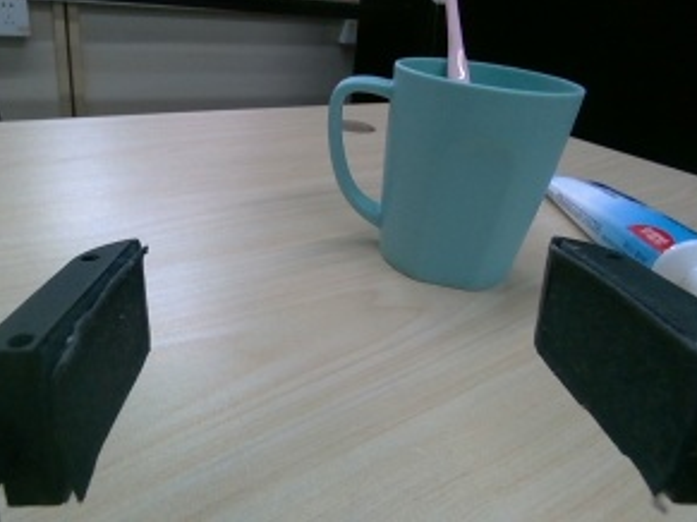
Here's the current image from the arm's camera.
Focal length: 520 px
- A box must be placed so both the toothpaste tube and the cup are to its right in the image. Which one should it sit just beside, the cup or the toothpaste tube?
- the cup
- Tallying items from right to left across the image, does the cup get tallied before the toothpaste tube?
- no
